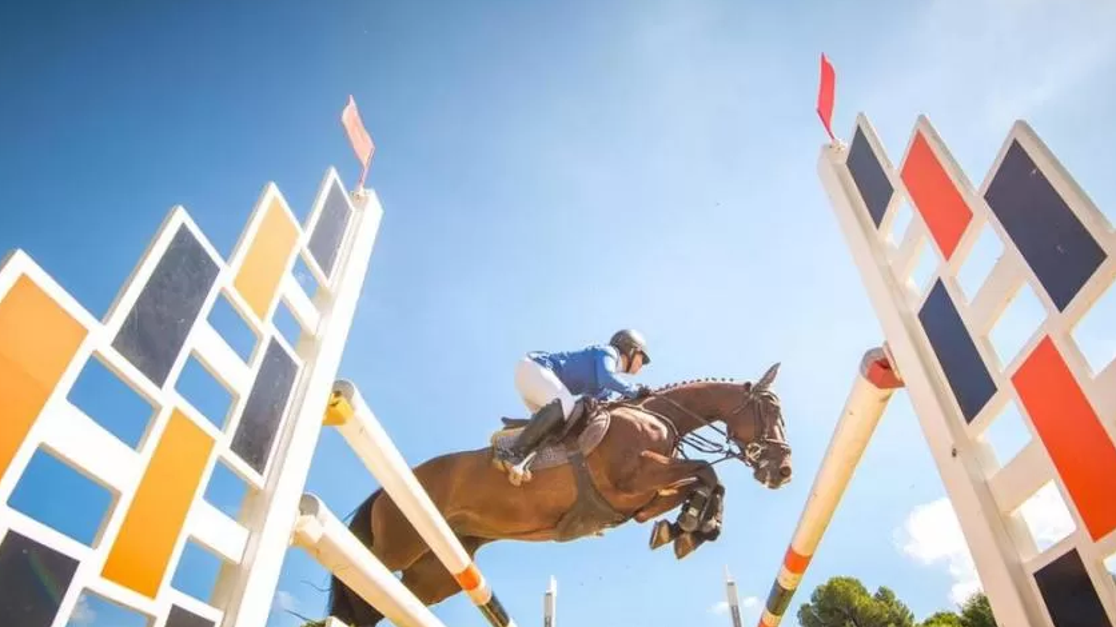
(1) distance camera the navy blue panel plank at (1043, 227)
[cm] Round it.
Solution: 155 centimeters
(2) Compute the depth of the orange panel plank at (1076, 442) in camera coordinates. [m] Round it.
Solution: 1.46 meters
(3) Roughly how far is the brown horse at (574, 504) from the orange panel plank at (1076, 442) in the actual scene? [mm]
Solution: 2612 millimeters
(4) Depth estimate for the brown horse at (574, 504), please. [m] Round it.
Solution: 3.76 meters
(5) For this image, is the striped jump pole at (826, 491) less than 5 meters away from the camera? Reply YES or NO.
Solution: YES
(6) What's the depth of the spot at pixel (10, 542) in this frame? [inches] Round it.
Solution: 46 inches
